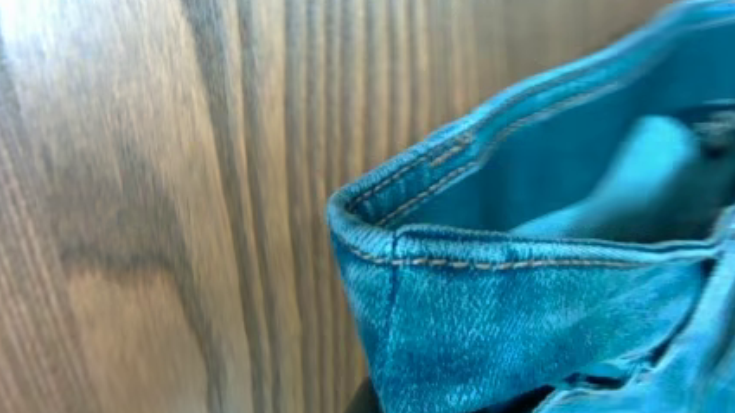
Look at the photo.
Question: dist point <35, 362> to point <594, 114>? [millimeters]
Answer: 223 mm

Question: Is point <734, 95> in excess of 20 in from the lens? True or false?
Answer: False

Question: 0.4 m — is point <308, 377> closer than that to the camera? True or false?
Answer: True

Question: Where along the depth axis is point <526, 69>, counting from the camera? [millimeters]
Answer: 202 mm

